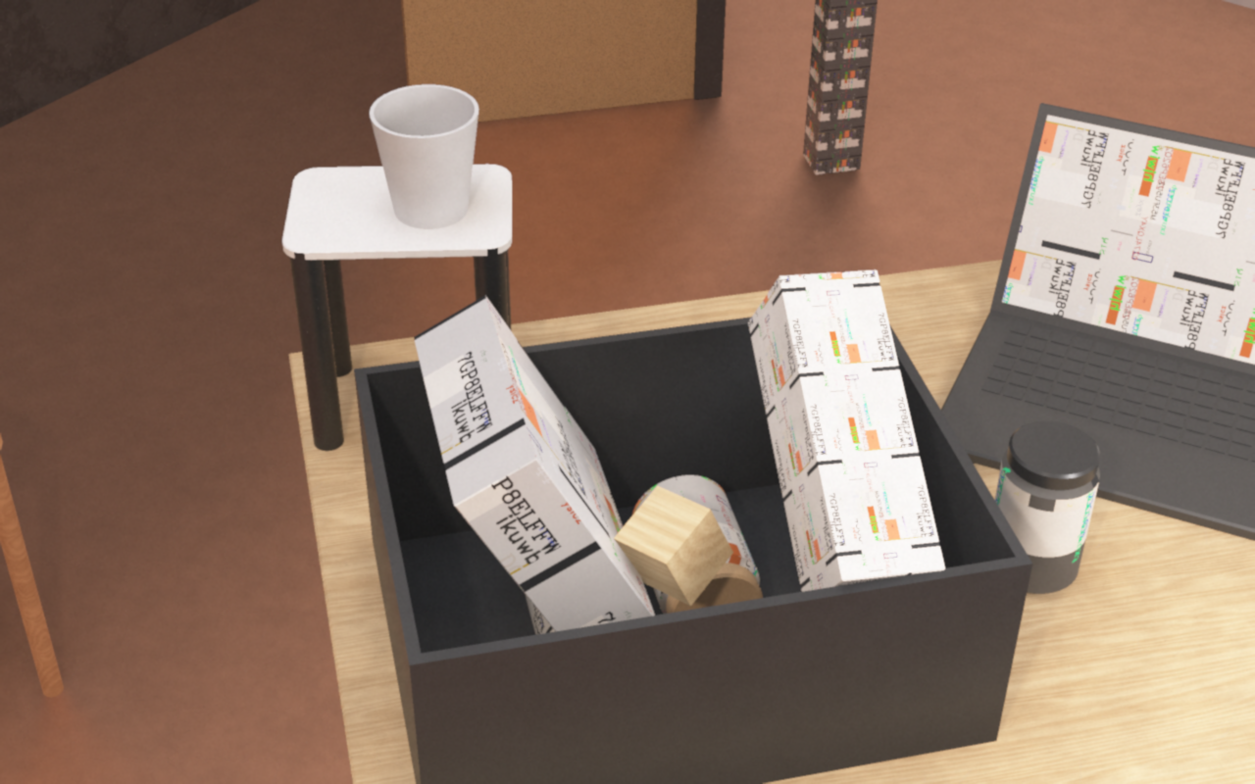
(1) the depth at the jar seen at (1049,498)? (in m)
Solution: 1.29
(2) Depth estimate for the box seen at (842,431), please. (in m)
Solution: 1.15
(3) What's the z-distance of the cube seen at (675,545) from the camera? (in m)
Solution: 1.17
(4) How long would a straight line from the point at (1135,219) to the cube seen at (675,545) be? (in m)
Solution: 0.63
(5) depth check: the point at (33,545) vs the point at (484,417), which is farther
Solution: point at (33,545)
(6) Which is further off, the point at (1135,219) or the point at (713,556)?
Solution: point at (1135,219)
